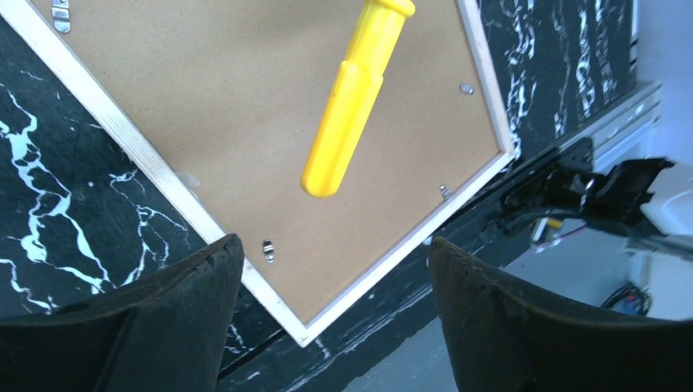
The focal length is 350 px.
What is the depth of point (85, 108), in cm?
23.6
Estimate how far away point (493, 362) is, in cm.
8.8
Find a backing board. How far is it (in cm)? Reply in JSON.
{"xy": [215, 69], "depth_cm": 25.8}
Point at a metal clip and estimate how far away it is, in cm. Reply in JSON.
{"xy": [64, 18], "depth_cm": 21.1}
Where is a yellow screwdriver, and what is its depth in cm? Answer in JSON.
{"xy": [357, 85], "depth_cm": 12.5}
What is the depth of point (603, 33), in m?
0.488
